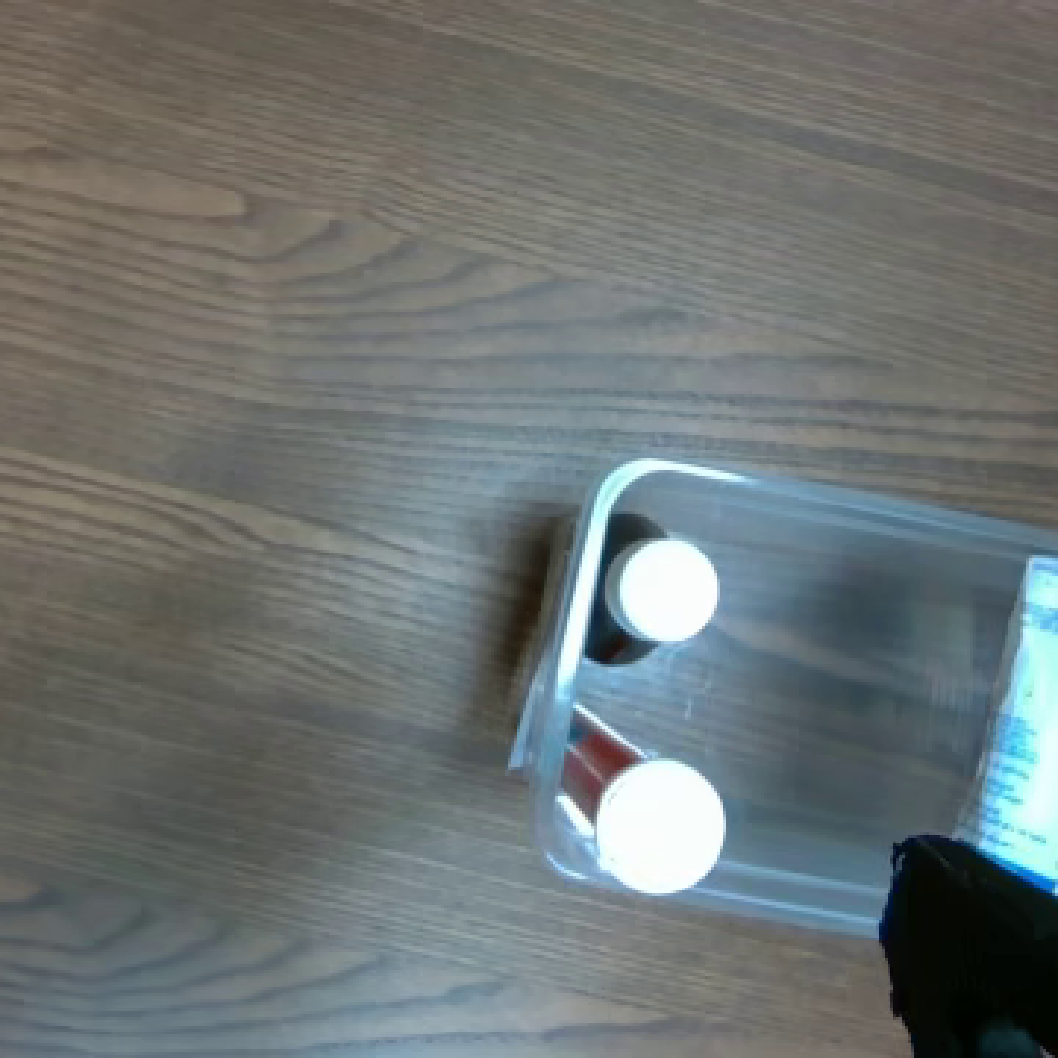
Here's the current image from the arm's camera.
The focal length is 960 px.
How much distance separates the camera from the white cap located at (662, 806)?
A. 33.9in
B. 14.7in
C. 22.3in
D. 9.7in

D

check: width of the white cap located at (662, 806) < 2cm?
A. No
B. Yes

A

